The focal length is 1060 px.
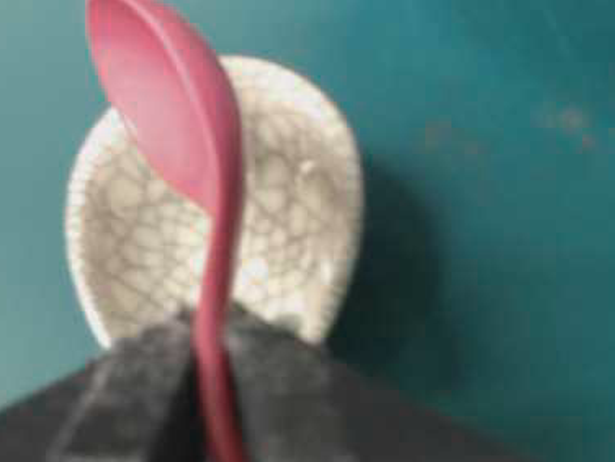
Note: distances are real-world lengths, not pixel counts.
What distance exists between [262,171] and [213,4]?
72 millimetres

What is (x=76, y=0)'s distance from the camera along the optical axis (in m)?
0.296

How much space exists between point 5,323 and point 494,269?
110 millimetres

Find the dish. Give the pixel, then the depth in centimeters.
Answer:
(283,218), 23.4 centimeters

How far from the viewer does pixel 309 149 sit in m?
0.227

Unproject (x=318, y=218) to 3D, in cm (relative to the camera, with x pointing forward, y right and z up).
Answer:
(22.4, 0.2, 0.3)

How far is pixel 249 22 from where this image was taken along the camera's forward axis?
11.15 inches

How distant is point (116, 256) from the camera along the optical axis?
0.734 feet

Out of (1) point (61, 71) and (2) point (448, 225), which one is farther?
(1) point (61, 71)

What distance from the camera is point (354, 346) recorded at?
226mm

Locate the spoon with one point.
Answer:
(187, 122)

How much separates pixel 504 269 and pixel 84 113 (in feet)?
0.373

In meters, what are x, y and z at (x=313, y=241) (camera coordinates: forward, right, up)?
(0.223, 0.001, -0.002)

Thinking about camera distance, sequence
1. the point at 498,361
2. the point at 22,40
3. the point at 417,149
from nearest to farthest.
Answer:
the point at 498,361 < the point at 417,149 < the point at 22,40

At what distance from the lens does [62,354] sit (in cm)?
23.3

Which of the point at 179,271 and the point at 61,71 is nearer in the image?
the point at 179,271

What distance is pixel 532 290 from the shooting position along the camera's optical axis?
0.229m

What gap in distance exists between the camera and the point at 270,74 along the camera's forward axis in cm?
23.2

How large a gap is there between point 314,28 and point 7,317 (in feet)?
0.354
